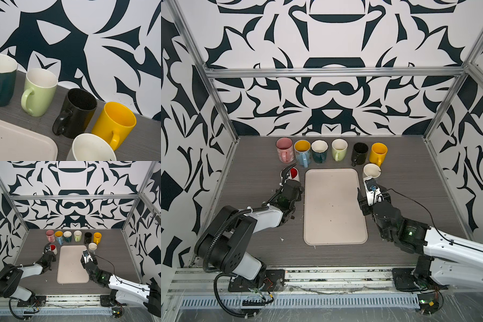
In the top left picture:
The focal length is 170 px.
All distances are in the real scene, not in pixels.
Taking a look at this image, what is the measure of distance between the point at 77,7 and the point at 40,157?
419 mm

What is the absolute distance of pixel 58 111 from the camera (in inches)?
19.65

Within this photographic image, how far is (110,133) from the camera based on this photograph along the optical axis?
1.296ft

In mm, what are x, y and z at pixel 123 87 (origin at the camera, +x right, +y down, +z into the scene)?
(149, 30, 642)

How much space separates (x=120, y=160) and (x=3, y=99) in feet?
1.104

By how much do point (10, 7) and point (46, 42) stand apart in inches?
6.02

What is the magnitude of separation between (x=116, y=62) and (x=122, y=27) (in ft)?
0.340

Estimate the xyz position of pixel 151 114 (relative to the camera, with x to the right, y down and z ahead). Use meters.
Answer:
(0.261, 0.124, 0.676)

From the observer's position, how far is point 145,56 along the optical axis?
59.3cm

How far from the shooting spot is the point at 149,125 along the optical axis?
60.0cm

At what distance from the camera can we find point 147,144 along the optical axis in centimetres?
51.9

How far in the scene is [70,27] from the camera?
0.570 meters

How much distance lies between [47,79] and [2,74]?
127 millimetres

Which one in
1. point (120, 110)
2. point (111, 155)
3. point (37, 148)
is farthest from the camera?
point (120, 110)

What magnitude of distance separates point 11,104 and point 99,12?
0.362m

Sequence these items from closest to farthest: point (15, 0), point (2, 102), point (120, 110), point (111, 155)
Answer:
point (111, 155), point (2, 102), point (120, 110), point (15, 0)

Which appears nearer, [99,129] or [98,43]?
[99,129]

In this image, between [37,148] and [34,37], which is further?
[34,37]

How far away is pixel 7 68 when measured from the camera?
427 mm

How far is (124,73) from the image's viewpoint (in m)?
0.620

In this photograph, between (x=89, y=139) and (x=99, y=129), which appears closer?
(x=89, y=139)

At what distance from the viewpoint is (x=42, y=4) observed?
54.5cm

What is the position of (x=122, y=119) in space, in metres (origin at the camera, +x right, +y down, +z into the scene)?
(0.107, 0.098, 0.454)
